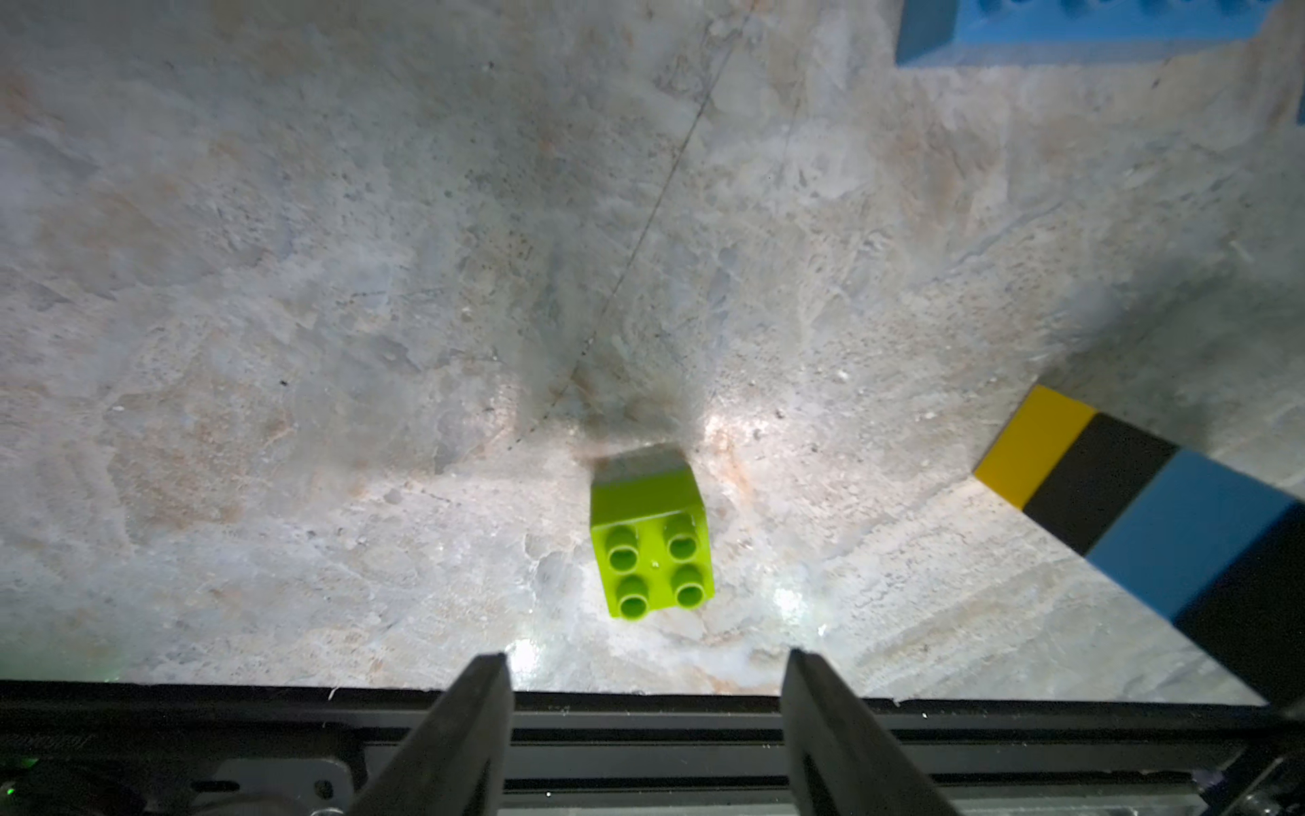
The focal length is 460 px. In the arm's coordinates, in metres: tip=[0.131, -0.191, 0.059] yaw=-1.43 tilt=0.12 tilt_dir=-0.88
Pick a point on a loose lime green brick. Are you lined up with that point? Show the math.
Loose lime green brick: at (653, 545)
Spot straight below the gripper: (633, 569)
Offset right in the image ~ 0.006 m
Offset up in the image ~ 0.004 m
Image right, in the arm's axes = (cos(yaw), sin(yaw)) = (cos(-1.43), sin(-1.43)) = (0.140, -0.990)
Image up, in the arm's axes = (-sin(yaw), cos(yaw)) = (0.990, 0.140)
Move = offset right * image right + offset up * image up = 0.006 * (0.140, -0.990) + 0.004 * (0.990, 0.140) = (0.005, -0.005) m
Goal = tip + move = (0.131, -0.191) + (0.005, -0.005) = (0.136, -0.196) m
Length of the move = sqrt(0.005**2 + (-0.005)**2) = 0.007 m
Lined up (within 0.02 m)? 0.007 < 0.02, so yes
